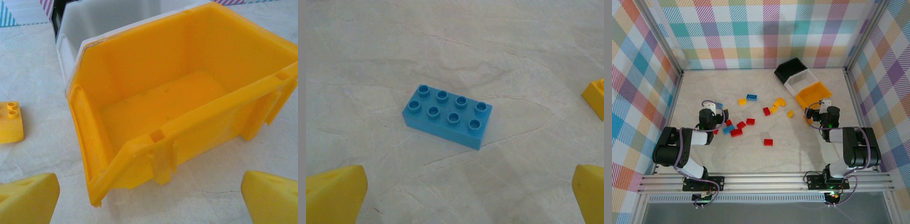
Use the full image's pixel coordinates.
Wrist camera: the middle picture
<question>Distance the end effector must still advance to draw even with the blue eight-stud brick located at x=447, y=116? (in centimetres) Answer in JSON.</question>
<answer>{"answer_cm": 6.4}</answer>
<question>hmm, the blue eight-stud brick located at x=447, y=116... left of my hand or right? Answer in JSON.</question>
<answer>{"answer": "left"}</answer>
